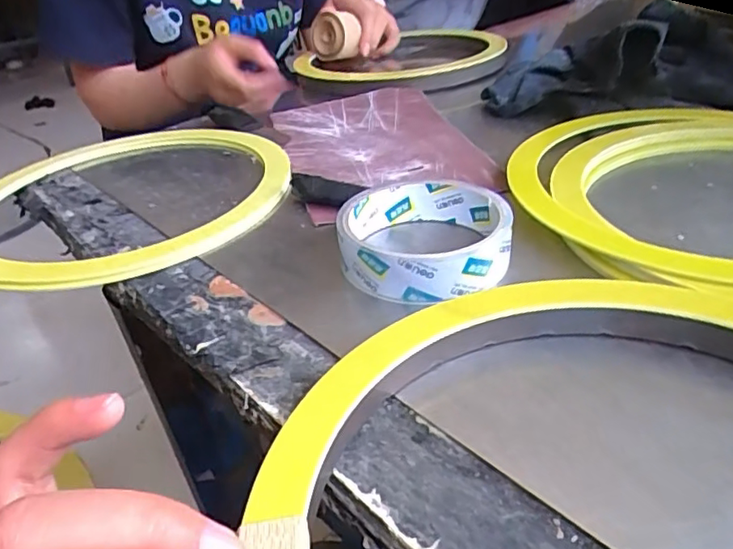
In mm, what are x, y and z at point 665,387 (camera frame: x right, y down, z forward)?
(113, 43, 221)

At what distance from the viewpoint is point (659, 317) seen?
23.6 cm

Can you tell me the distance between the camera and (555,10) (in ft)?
2.841

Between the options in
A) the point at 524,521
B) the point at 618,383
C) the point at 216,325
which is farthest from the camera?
the point at 216,325

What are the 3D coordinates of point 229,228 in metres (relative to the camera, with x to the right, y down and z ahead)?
(-0.081, -0.027, 0.347)

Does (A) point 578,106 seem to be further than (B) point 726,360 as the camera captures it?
Yes

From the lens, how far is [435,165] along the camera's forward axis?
1.309 feet

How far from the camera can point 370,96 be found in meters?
0.533

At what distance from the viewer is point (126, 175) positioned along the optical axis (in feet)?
1.431

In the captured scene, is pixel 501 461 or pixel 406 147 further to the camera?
pixel 406 147

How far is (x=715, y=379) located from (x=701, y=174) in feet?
0.642

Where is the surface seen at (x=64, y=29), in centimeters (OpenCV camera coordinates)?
(-42.1, -34.2, 81.3)

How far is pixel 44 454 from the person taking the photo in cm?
15.5

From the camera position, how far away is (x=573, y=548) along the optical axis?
0.171 meters

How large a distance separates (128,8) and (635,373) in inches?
29.64

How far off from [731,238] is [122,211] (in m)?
0.364

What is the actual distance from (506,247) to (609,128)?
0.189 m

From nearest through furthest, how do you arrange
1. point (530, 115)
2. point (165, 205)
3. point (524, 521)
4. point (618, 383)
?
point (524, 521)
point (618, 383)
point (165, 205)
point (530, 115)

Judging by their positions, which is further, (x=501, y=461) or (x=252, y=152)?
(x=252, y=152)

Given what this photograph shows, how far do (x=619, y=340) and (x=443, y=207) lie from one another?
0.129 m

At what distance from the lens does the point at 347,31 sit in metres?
0.651

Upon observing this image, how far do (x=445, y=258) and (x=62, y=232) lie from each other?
26.0 centimetres

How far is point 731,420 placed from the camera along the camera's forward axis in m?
0.207
